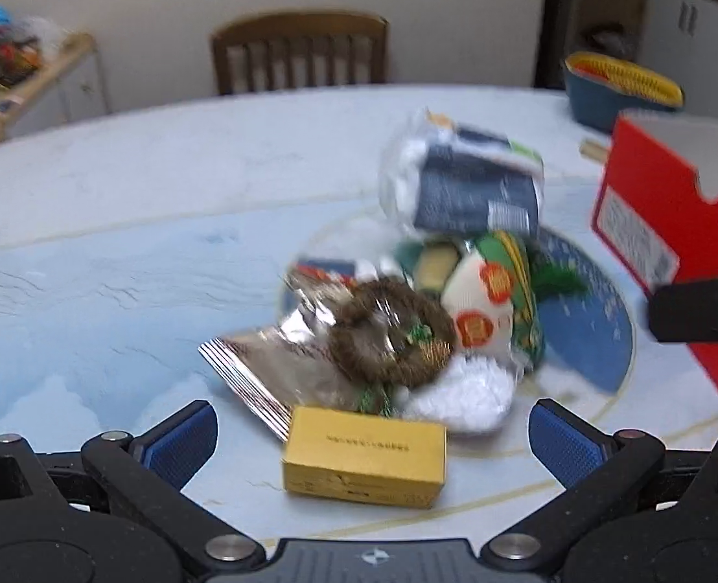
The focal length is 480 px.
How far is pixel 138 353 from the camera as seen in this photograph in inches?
11.46

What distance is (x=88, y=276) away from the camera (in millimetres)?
350

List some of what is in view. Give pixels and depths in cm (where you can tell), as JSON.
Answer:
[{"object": "silver foil packet", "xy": [275, 368], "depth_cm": 24.9}, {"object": "white packet", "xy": [462, 395], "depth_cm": 24.1}, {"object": "brown wreath ring", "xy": [387, 337]}, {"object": "yellow insert", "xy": [641, 81], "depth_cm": 60.1}, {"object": "wooden chair", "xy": [299, 52], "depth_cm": 117.8}, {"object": "green-and-white pouch", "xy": [492, 297], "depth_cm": 25.3}]

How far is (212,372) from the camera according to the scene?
282 millimetres

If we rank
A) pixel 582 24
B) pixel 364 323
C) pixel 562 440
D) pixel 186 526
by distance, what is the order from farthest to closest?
pixel 582 24 → pixel 364 323 → pixel 562 440 → pixel 186 526

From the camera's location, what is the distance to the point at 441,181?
11.67 inches

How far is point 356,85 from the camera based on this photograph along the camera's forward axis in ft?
4.097

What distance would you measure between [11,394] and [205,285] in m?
0.164

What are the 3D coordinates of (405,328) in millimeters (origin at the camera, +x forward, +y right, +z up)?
(269, 26, -21)

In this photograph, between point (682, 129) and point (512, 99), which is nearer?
point (682, 129)

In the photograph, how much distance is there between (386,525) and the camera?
0.212 metres

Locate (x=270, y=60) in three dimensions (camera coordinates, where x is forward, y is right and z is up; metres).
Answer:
(1.159, -0.235, 0.605)

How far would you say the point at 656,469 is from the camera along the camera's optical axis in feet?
0.255

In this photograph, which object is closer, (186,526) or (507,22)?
(186,526)

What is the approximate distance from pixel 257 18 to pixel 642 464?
49.17 inches

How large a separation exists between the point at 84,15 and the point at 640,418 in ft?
4.656

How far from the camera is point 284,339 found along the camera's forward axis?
24.8cm

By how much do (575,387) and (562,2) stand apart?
3.322 meters
